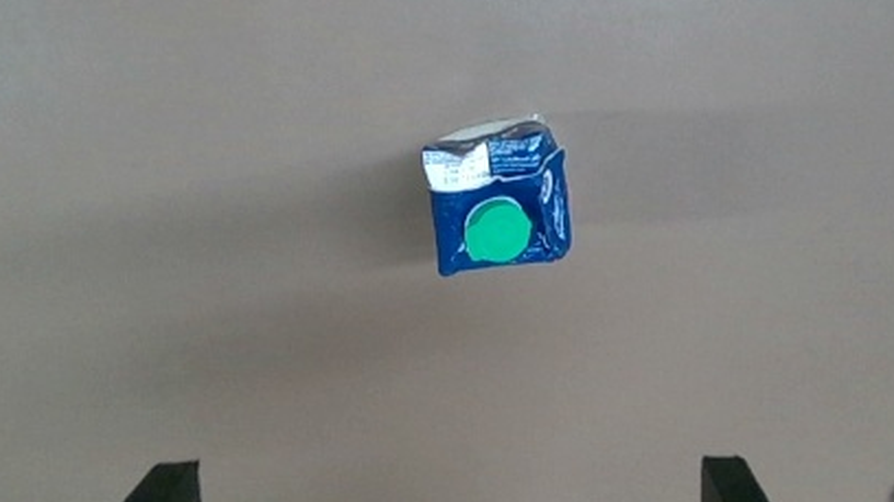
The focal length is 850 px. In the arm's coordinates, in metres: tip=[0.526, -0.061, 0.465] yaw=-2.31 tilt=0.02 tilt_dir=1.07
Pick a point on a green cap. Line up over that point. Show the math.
Green cap: at (496, 231)
Where the gripper would land: (490, 220)
Gap right in the image ≈ 0.003 m
Gap up in the image ≈ -0.007 m
Image right, in the arm's axes = (cos(yaw), sin(yaw)) = (cos(-2.31), sin(-2.31)) = (-0.674, -0.739)
Image up, in the arm's axes = (-sin(yaw), cos(yaw)) = (0.739, -0.674)
Move = gap right × image right + gap up × image up = 0.003 × (-0.674, -0.739) + (-0.007) × (0.739, -0.674) = (-0.007, 0.003) m
Goal = tip + move = (0.526, -0.061) + (-0.007, 0.003) = (0.519, -0.058) m
Distance to move = √((-0.007)² + 0.003²) = 0.008 m
Lined up to begin with (within 0.02 m)? 0.008 < 0.02, so yes
